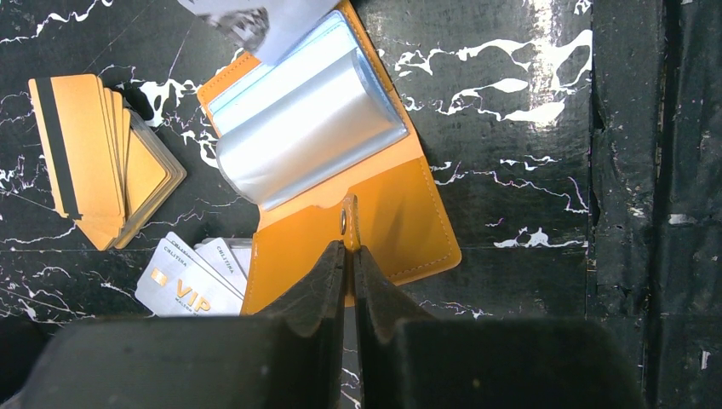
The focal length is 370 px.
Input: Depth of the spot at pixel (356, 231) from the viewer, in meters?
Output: approximately 0.141 metres
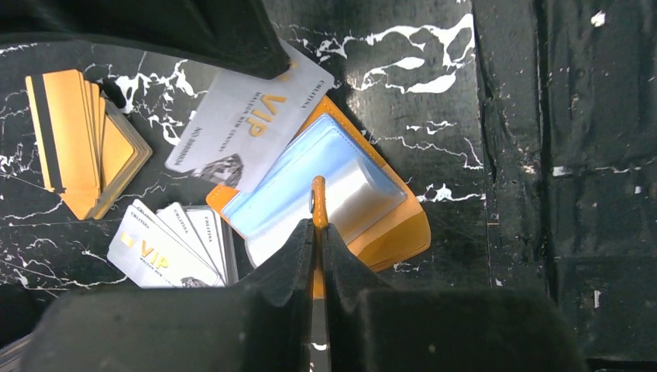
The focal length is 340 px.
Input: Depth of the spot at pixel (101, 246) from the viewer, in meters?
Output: approximately 0.287 metres
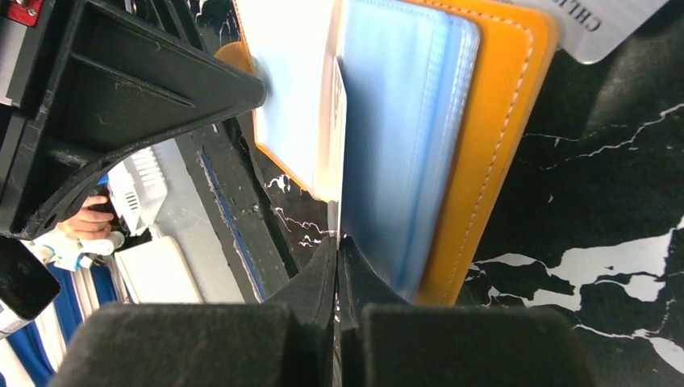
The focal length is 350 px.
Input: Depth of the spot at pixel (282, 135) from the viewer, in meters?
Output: approximately 0.182 metres
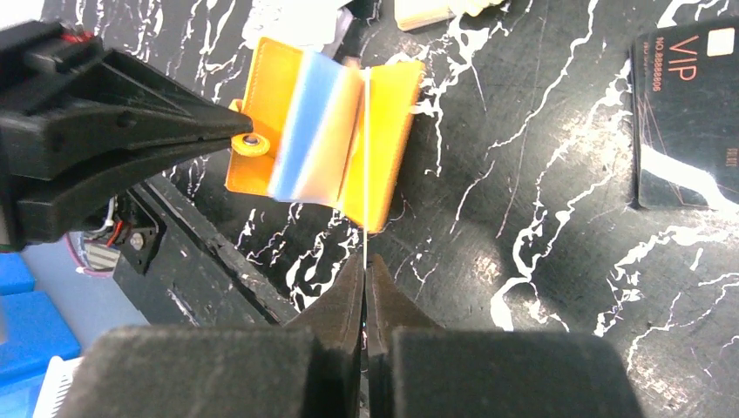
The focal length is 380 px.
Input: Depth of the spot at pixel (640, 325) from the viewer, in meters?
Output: approximately 0.199 metres
